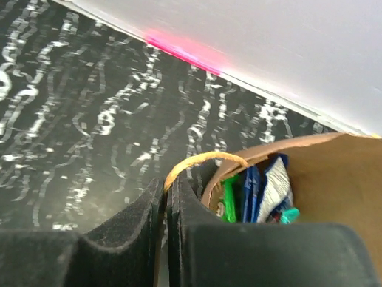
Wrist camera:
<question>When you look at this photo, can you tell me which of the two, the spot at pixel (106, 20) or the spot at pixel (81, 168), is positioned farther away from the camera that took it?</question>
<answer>spot at pixel (106, 20)</answer>
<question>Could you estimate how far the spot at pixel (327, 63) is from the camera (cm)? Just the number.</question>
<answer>52.4</answer>
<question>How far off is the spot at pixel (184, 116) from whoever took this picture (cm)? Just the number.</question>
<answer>53.6</answer>
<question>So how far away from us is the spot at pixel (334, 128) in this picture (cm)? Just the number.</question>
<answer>64.7</answer>
